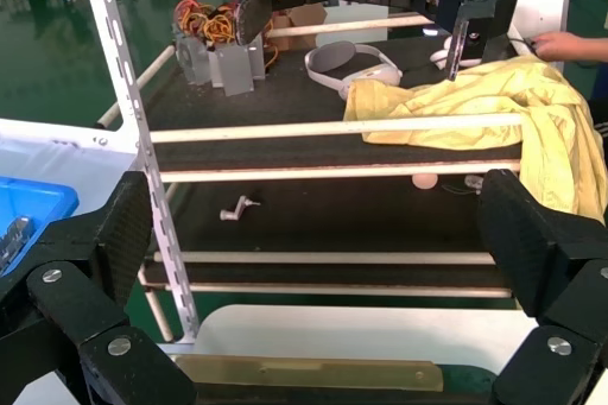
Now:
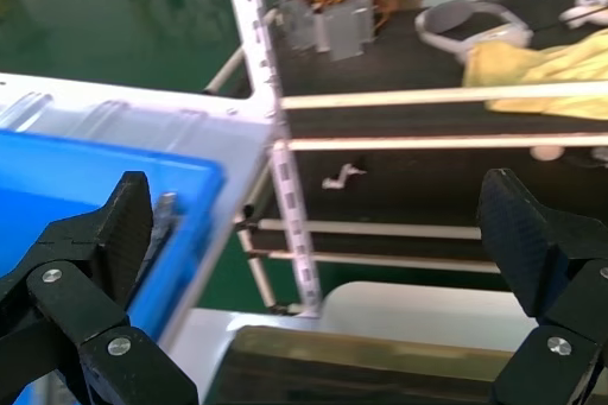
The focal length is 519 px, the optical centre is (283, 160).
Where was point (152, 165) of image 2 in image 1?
[8, 191]
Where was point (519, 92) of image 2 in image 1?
[386, 125]
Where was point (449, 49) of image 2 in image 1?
[333, 86]
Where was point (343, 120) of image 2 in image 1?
[232, 152]
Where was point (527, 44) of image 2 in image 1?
[397, 83]
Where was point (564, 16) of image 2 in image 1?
[433, 57]
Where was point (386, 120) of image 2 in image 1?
[272, 152]
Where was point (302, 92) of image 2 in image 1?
[194, 125]
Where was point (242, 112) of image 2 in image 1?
[112, 142]
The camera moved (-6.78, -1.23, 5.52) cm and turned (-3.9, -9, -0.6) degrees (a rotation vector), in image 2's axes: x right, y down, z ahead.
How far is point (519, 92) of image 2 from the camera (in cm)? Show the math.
Same point in image 1: (386, 125)
Lens distortion: small
With the camera's turn undone = (386, 125) rotated by (3.9, 9, 0.6) degrees = (476, 88)
Parallax in x = 476 - 519 = -43 px
Pixels from centre = 476 - 283 = 193 px
Depth = (focal length × move right - pixels from centre × move ahead) / parallax = (519 × (-6.78) - 193 × 5.52) / (-43) = (-3518.82 - 1065.36) / (-43) = -4584.18 / (-43) = 106.6 cm
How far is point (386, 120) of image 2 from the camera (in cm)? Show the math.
Same point in image 1: (272, 152)
Lens distortion: small
With the camera's turn undone = (272, 152) rotated by (3.9, 9, 0.6) degrees = (354, 117)
Parallax in x = 354 - 386 = -32 px
Pixels from centre = 354 - 283 = 71 px
Depth = (focal length × move right - pixels from centre × move ahead) / parallax = (519 × (-6.78) - 71 × 5.52) / (-32) = (-3518.82 - 391.92) / (-32) = -3910.74 / (-32) = 122.2 cm
